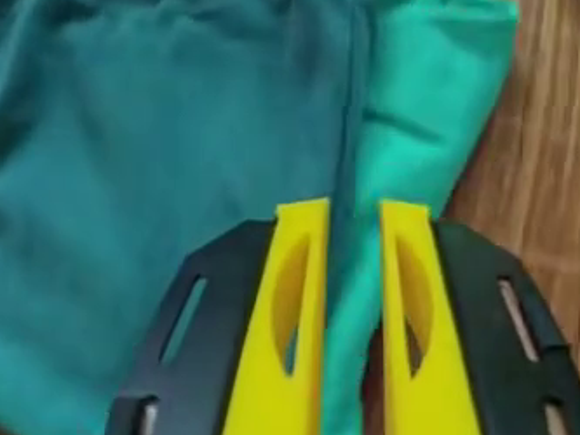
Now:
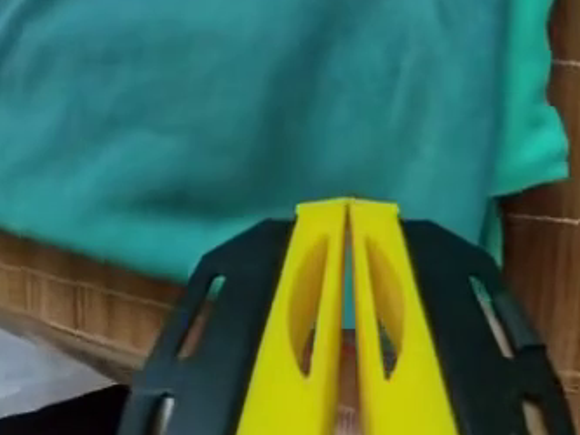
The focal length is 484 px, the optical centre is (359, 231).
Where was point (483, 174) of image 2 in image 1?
out of view
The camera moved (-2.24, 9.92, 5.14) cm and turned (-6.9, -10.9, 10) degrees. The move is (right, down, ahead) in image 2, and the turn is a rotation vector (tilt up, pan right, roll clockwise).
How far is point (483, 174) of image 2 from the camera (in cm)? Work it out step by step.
In image 1: out of view, so can't triangulate
Depth ≈ 16.6 cm
